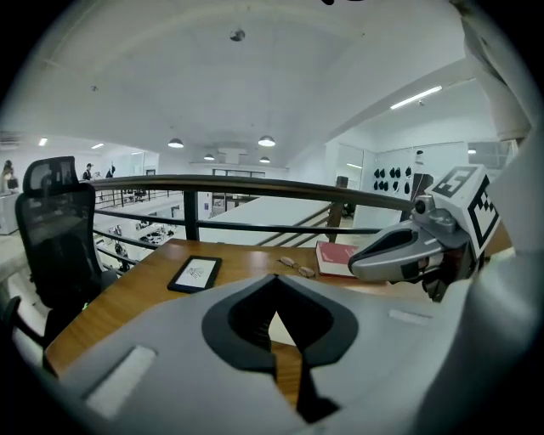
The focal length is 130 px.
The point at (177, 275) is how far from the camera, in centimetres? 27.7
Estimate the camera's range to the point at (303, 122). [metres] 3.105
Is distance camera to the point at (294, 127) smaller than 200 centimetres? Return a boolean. false
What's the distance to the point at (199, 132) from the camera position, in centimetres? 367.5
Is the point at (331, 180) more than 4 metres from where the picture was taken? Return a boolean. false
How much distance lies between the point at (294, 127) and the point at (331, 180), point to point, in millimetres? 1973
